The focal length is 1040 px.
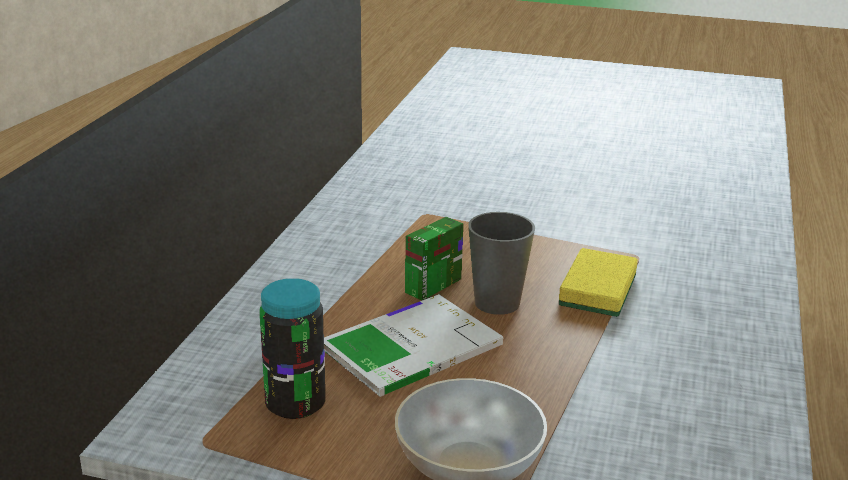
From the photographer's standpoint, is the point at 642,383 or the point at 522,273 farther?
the point at 522,273

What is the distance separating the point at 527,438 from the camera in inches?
39.40

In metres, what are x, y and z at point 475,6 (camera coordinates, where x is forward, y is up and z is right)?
(5.432, 1.217, 0.268)

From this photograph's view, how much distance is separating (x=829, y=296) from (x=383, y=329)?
1956 mm

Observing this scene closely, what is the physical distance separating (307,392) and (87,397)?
49.7cm

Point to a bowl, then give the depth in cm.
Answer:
[470, 430], 103.3 cm

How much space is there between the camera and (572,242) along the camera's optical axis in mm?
1418

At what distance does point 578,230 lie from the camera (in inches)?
57.40

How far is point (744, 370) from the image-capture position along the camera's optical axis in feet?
3.788

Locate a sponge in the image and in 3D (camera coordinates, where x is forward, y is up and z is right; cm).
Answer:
(598, 282), at (126.9, -5.2, 21.2)

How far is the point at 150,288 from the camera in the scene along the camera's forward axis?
5.014 feet

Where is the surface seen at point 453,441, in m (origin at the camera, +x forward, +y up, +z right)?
(1.022, -0.198, 0.029)

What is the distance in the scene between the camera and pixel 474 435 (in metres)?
1.030

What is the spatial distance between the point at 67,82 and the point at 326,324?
10.292ft

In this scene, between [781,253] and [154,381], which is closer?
[154,381]

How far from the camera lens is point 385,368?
1.122m

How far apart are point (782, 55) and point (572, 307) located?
3890mm

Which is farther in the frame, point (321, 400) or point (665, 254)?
point (665, 254)

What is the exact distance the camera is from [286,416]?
104.9 centimetres
